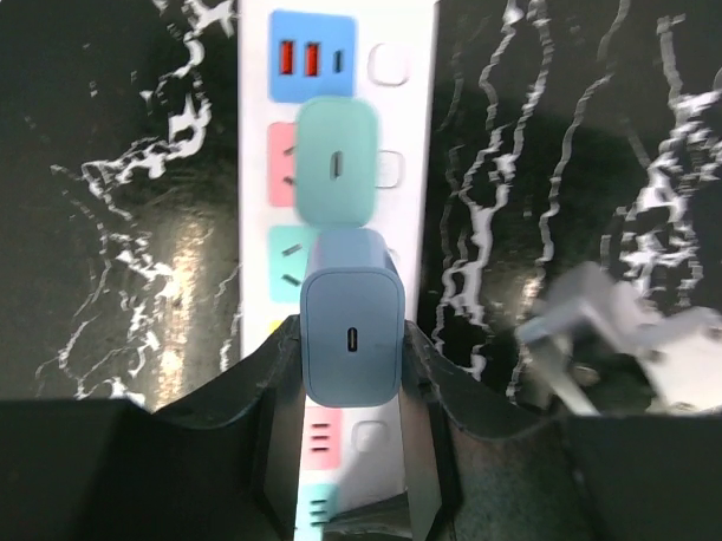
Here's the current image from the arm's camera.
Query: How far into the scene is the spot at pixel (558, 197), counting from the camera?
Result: approximately 0.241 m
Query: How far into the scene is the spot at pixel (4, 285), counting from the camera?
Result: approximately 0.213 m
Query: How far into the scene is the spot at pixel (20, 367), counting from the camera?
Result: approximately 0.221 m
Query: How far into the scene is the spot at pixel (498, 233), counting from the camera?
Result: approximately 0.240 m
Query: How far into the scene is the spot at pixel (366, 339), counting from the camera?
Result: approximately 0.127 m
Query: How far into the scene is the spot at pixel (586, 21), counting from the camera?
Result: approximately 0.225 m
